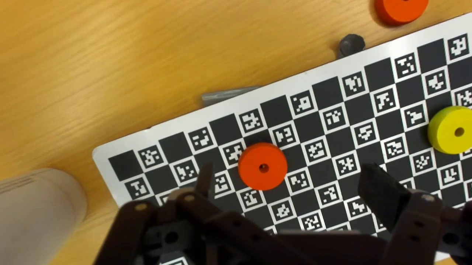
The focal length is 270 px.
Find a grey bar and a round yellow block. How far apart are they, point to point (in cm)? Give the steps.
Grey bar: at (229, 94), depth ≈ 20.6 cm
Round yellow block: at (451, 131), depth ≈ 20.2 cm
Gap across the image ≈ 16.8 cm
Depth gap = 20.6 − 20.2 = 0.4 cm
Distance = √(gap across the image² + depth gap²) = √(16.8² + 0.4²) = 16.8 cm
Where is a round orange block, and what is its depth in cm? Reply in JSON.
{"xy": [262, 168], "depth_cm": 20.6}
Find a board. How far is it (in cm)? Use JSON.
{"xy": [305, 73], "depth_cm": 19.5}
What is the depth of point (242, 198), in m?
0.216
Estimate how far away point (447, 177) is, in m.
0.223
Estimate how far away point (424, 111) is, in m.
0.208
